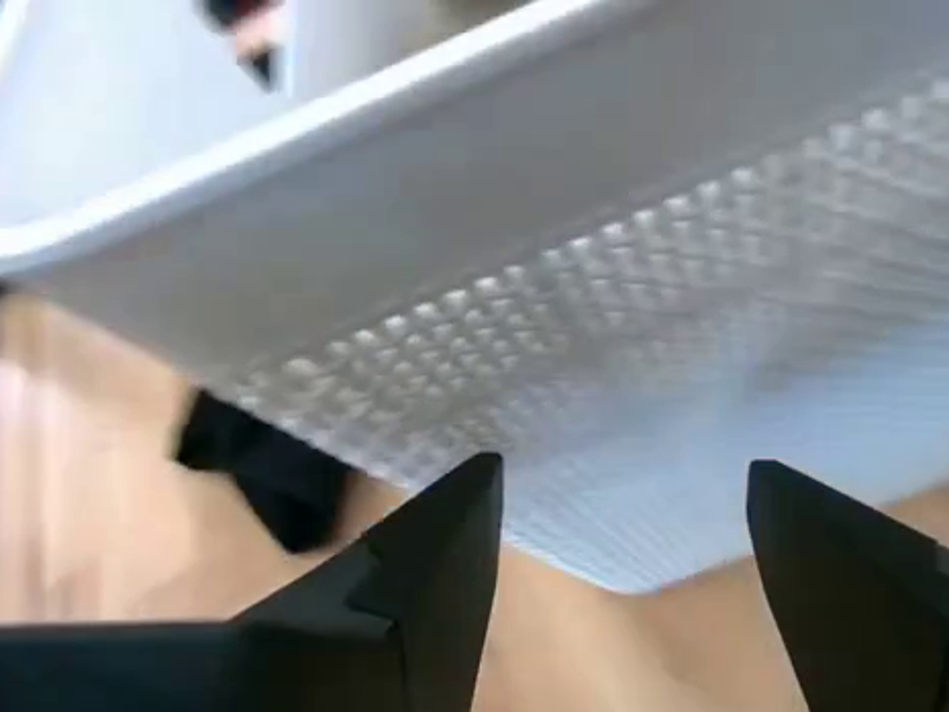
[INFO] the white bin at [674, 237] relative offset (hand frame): right: 0.2 in, up: 1.6 in, forward: 0.1 in
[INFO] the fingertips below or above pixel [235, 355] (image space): below
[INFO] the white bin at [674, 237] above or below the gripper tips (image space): above
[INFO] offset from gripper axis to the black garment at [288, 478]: left: 5.3 in, down: 3.7 in
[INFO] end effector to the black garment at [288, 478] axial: 6.6 in
